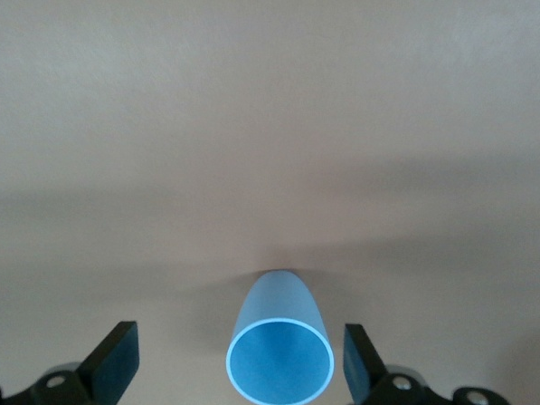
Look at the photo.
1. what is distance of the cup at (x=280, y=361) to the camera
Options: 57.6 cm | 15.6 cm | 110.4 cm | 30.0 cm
30.0 cm
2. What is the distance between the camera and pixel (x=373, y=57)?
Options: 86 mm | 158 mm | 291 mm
291 mm
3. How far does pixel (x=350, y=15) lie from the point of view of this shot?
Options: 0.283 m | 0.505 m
0.283 m
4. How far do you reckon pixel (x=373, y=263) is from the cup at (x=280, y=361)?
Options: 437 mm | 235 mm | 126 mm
126 mm
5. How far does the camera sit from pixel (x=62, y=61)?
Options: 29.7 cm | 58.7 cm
29.7 cm
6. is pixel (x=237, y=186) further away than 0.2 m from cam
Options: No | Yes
Yes
